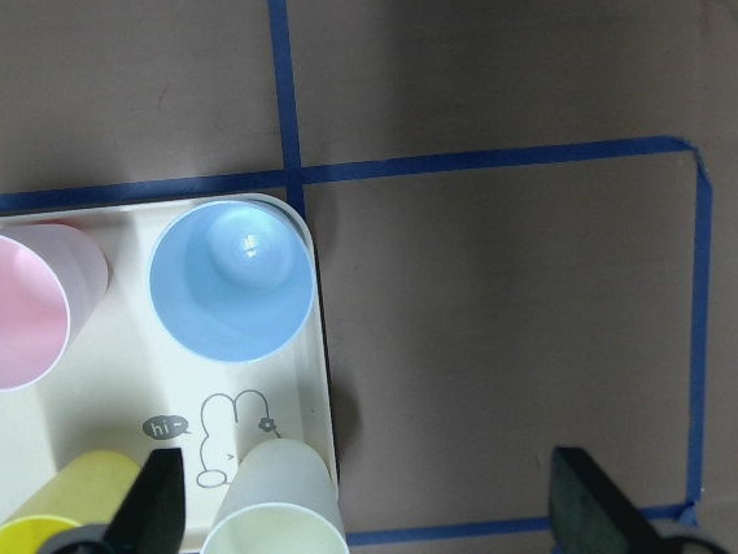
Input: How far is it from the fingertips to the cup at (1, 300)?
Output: The cup at (1, 300) is 0.258 m away.
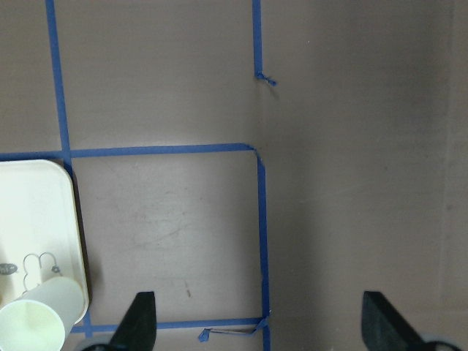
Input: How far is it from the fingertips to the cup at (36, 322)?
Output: The cup at (36, 322) is 0.392 m away.
